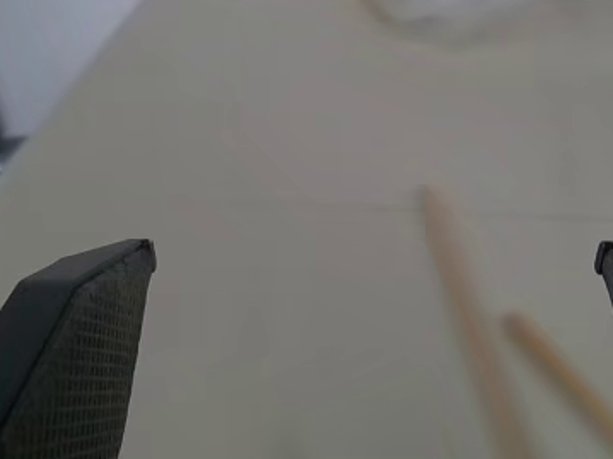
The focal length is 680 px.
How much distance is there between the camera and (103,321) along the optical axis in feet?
0.267

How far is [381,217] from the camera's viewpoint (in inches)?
13.15

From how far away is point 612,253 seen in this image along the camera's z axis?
0.328ft

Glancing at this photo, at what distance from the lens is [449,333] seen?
26.9 cm

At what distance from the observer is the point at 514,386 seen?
24.6 centimetres

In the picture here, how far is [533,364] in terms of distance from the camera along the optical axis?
0.255 metres

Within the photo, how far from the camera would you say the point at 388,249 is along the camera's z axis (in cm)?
31.4

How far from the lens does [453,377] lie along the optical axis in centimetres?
25.1
